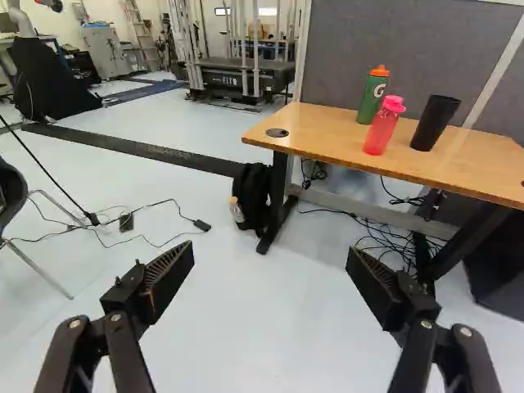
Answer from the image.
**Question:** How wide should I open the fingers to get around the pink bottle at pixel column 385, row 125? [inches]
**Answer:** About 2.8 in

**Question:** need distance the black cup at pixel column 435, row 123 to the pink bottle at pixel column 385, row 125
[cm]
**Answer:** About 19.6 cm

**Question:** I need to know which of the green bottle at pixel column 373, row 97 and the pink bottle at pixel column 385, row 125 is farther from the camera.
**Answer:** The green bottle

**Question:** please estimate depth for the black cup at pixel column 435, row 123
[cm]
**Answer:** About 63.1 cm

